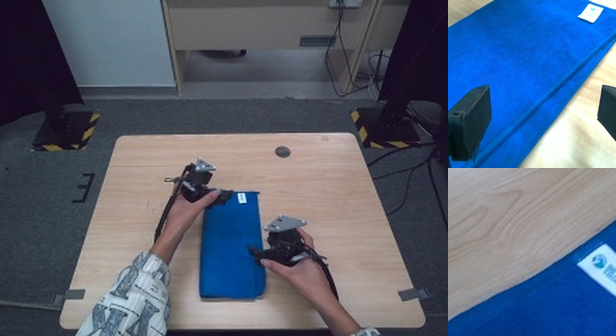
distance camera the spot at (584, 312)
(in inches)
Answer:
6.5
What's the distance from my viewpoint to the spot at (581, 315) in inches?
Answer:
6.4
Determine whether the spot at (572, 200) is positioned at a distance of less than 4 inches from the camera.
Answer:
No.
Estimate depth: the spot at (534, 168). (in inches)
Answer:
8.7
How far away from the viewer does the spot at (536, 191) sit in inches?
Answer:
8.2
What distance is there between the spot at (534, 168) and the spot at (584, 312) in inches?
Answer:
4.1
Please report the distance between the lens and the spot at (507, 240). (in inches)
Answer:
7.3
